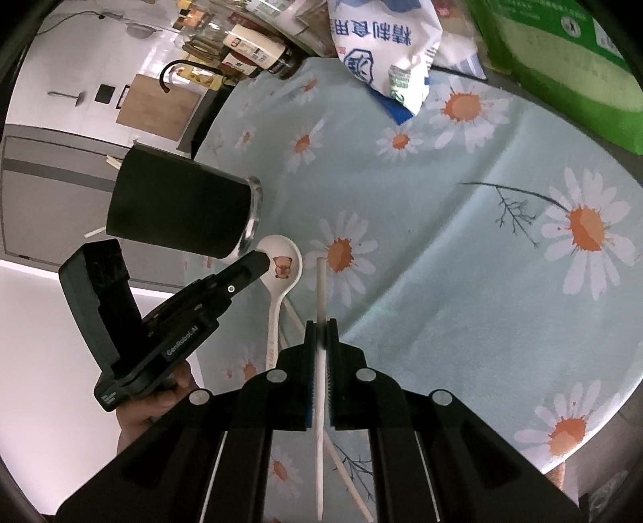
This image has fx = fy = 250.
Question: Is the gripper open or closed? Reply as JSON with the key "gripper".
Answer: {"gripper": "closed"}

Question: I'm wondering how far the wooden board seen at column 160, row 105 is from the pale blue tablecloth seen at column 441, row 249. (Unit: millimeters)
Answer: Approximately 1248 millimetres.

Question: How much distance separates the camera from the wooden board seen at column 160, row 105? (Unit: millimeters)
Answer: Approximately 767 millimetres.

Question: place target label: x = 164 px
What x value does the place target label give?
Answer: 164 px

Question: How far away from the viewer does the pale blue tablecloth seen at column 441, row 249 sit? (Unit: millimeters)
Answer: Approximately 120 millimetres.

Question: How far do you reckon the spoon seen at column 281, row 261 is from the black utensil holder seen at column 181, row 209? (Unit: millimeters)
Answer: Approximately 119 millimetres.

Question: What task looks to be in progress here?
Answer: Picking up chopsticks, probably to put them in a container.

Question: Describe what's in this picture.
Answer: A wrist or handheld camera view shows a black gripper over a daisy-print tablecloth with chopsticks, a spoon, a black cylindrical container and some packages, while a hand holds another black device at the left.

